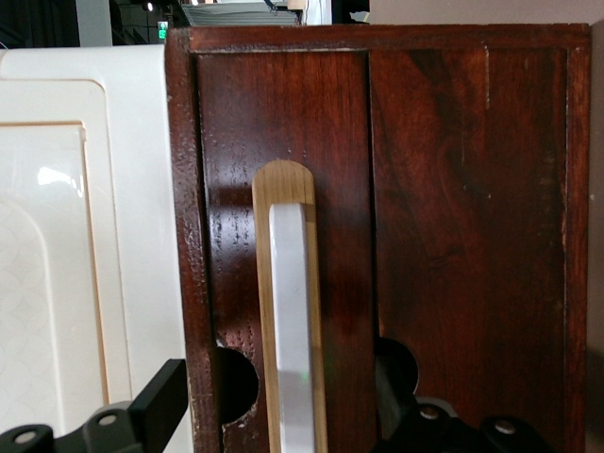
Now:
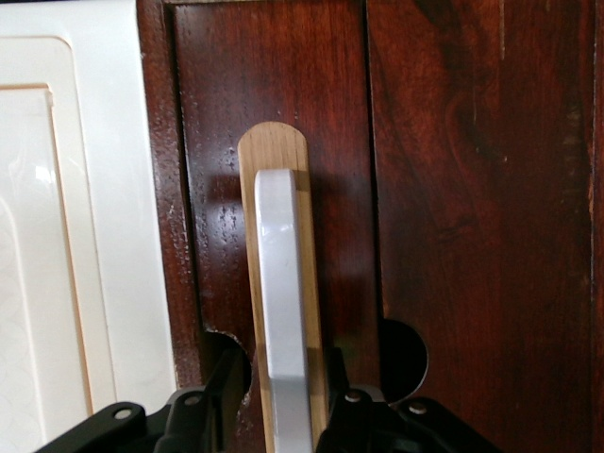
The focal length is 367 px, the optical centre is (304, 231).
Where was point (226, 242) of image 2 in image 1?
[239, 266]
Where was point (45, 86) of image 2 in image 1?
[79, 123]
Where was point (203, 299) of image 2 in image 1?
[216, 318]
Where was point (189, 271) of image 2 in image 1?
[204, 292]
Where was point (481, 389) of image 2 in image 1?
[466, 402]
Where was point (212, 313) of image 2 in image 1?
[224, 331]
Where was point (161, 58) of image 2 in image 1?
[185, 101]
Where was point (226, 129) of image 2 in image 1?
[241, 165]
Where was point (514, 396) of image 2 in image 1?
[496, 409]
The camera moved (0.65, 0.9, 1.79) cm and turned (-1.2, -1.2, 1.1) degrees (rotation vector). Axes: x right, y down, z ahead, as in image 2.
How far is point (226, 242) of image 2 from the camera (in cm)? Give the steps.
Same point in image 1: (239, 266)
Lens distortion: small
Corrected for the turn = (239, 266) rotated by (1.2, 1.2, -1.1) degrees = (248, 259)
Parallax in x = 248 − 226 = 22 px
Pixels from centre = 248 − 304 = -56 px
Depth = (focal length × move right − pixels from centre × move ahead) / parallax = (367 × 0.65 − (-56) × 1.79) / 22 = (238.55 − (-100.24)) / 22 = 338.79 / 22 = 15.4 cm
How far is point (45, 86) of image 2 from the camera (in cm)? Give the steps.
Same point in image 1: (79, 123)
Lens distortion: small
Corrected for the turn = (79, 123) rotated by (1.2, 1.2, -1.1) degrees = (86, 120)
Parallax in x = 86 − 45 = 41 px
Pixels from centre = 86 − 304 = -218 px
Depth = (focal length × move right − pixels from centre × move ahead) / parallax = (367 × 0.65 − (-218) × 1.79) / 41 = (238.55 − (-390.22)) / 41 = 628.77 / 41 = 15.3 cm
